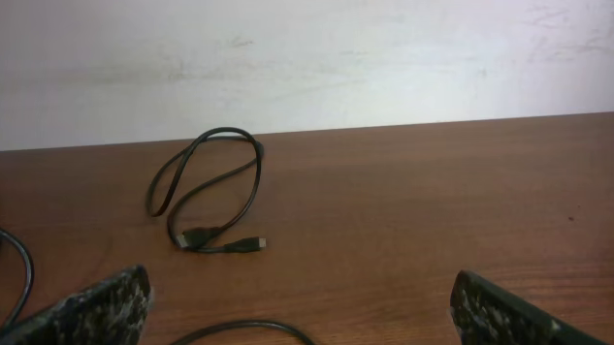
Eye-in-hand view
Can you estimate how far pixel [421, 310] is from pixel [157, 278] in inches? ~10.1 in
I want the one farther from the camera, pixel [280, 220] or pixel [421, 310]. pixel [280, 220]
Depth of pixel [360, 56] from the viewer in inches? ~22.3 in
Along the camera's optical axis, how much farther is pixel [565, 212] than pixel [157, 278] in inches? ~2.6 in
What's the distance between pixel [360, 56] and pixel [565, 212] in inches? ~15.2 in
